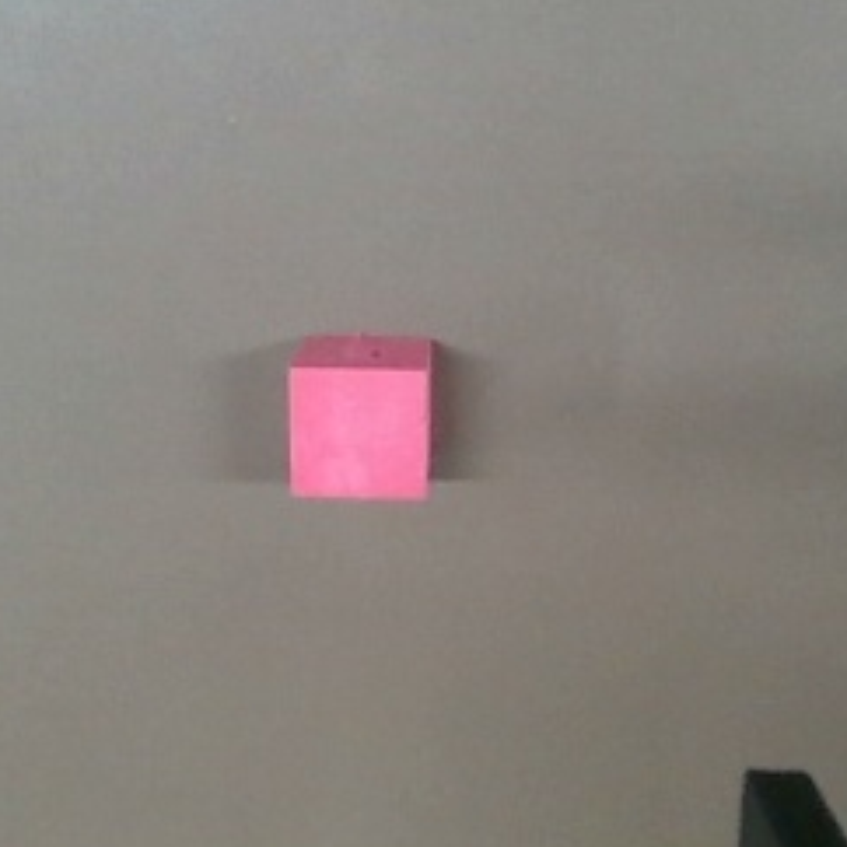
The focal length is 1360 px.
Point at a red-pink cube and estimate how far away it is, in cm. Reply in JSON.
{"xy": [358, 386], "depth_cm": 58.3}
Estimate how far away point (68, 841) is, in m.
0.697
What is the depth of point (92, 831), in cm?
69.5
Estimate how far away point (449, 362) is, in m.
0.640
